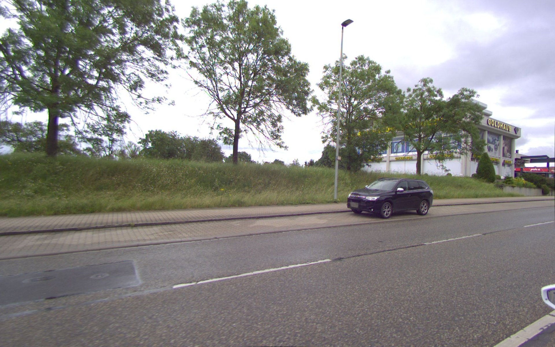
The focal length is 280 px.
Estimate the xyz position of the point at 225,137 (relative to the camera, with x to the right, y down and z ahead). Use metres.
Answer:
(-3.97, -2.70, 21.03)

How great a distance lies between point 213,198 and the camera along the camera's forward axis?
44.7ft

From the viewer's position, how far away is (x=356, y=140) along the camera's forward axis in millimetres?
24937

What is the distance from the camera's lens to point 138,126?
53.2ft

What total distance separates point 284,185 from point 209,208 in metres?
7.50

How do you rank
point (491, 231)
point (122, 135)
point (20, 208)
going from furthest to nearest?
point (122, 135)
point (20, 208)
point (491, 231)

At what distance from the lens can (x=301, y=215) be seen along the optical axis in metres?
11.6

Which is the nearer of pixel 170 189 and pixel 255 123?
pixel 170 189

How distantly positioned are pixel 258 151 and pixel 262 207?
8911 mm

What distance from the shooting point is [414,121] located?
33220mm

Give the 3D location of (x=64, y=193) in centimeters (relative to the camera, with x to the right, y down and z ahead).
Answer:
(-948, 75, 1252)

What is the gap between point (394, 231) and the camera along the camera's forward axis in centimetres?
857

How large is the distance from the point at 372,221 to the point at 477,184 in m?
28.6

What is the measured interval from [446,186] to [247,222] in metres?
21.0

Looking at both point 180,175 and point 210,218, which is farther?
point 180,175

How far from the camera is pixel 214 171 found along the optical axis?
59.0ft

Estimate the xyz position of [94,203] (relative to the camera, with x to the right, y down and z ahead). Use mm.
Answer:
(-7222, 1037, 11116)

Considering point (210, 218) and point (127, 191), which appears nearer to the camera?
point (210, 218)

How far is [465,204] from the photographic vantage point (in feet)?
58.8

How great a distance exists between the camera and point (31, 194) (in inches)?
471

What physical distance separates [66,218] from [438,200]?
20.0m

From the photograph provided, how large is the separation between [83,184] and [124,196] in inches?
130

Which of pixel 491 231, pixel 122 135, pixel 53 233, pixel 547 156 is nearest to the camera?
pixel 53 233
